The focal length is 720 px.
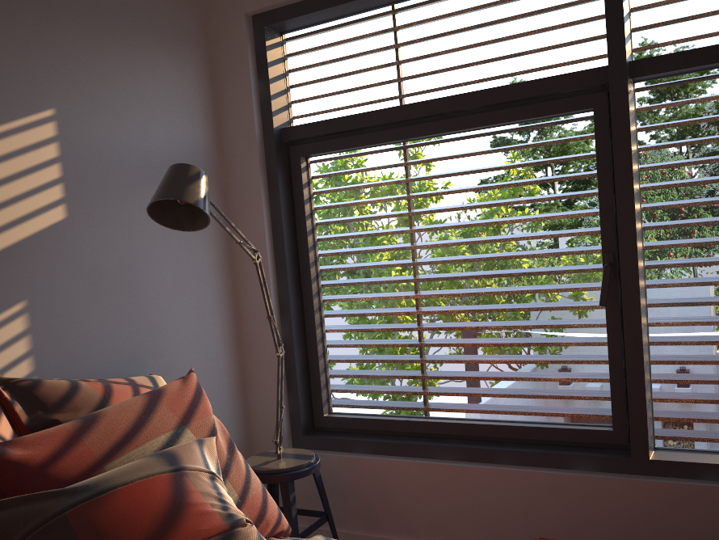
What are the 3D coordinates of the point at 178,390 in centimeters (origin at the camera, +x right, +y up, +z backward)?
(-55, -37, -217)

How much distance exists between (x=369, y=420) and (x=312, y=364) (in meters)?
0.37

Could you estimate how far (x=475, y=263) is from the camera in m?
2.89

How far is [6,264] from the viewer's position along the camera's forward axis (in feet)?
7.52

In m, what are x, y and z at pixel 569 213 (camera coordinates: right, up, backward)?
(0.79, 0.21, -2.70)

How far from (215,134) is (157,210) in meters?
1.03

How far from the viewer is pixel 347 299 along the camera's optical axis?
10.5ft

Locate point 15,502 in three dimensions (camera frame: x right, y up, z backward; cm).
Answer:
(-78, -53, -160)

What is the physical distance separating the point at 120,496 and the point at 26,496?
0.75ft

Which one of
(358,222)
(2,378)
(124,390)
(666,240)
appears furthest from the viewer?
(358,222)

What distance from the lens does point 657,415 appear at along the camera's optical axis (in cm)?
259

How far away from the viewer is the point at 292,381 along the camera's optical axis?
322 cm

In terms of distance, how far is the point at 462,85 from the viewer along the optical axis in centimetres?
287

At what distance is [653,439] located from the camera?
2586mm

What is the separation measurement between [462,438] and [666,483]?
82 centimetres

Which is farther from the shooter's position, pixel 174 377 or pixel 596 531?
pixel 174 377

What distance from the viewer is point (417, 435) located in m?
3.05

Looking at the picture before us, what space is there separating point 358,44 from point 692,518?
2236 mm

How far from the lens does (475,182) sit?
2.87 meters

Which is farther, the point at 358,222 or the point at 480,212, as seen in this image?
the point at 358,222

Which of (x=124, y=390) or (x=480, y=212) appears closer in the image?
(x=124, y=390)

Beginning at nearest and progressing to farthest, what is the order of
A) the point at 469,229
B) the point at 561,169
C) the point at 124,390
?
the point at 124,390
the point at 561,169
the point at 469,229

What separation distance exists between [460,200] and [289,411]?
48.4 inches
